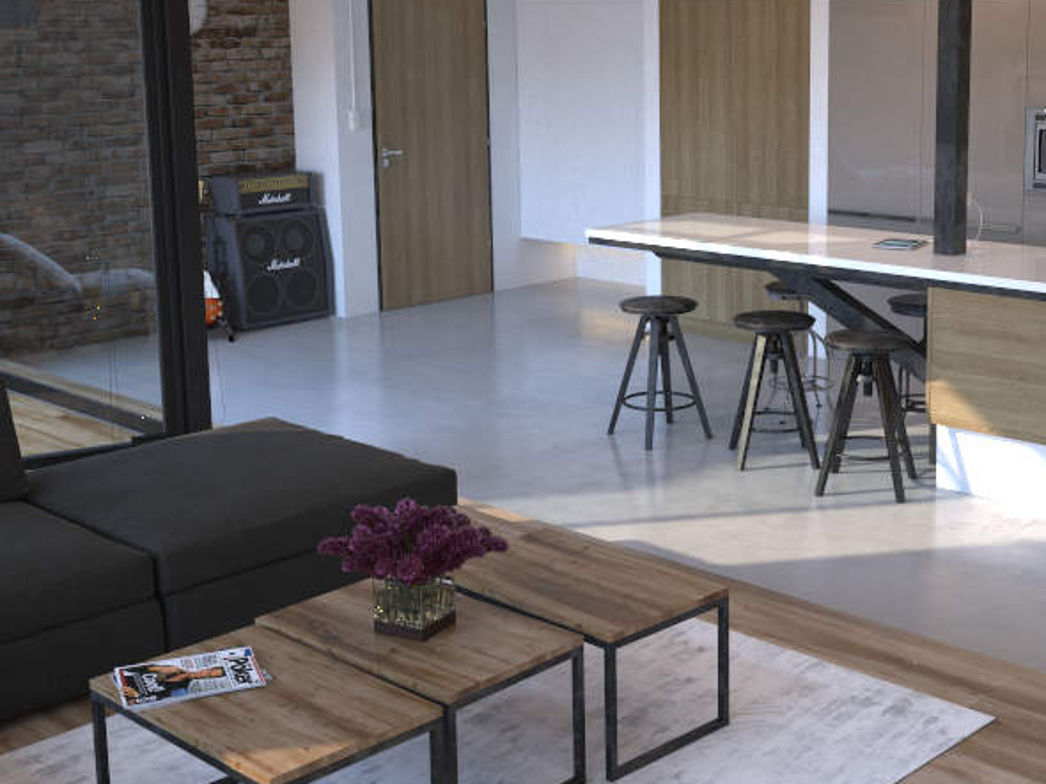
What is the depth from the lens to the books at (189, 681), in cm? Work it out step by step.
Opposite edges: (117, 690), (259, 664)
Real size across the line of sight ≈ 29.7 cm
Apparent size = √((259 - 117)² + (690 - 664)²) = 144 px
Focal length ≈ 1570 px
Depth = focal length · real size / apparent size = 1570 · 29.7 / 144 = 323.8 cm
